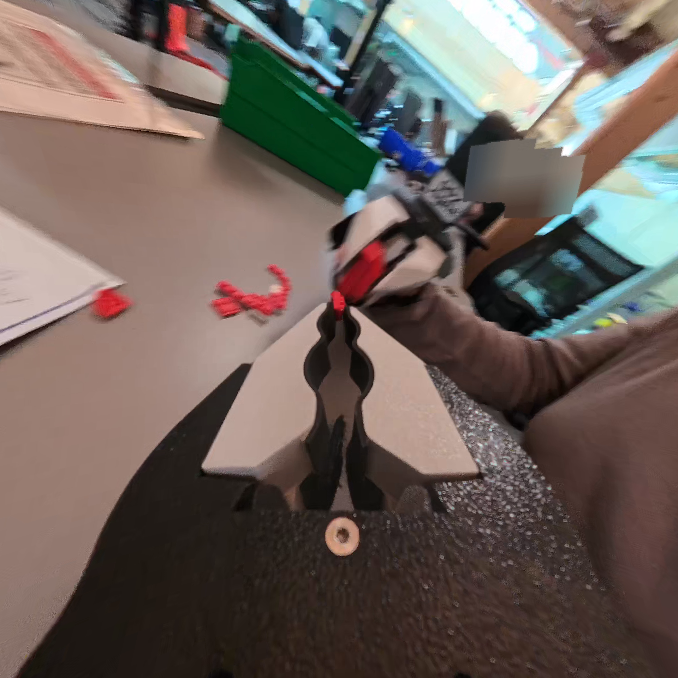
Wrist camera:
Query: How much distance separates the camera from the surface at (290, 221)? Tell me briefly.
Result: About 39.0 centimetres from the camera.
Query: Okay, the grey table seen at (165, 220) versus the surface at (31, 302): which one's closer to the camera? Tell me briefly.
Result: Should be the surface at (31, 302).
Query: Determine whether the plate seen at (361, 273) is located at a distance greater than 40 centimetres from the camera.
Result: No.
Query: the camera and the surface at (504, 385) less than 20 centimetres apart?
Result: No.
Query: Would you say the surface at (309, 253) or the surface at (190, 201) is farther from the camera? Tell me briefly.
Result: Farther: the surface at (309, 253)
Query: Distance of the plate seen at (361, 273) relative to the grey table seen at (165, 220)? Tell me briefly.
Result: Straight line: 20.1 centimetres.
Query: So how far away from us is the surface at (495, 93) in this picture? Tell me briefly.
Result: The camera is 485.9 centimetres from the surface at (495, 93).
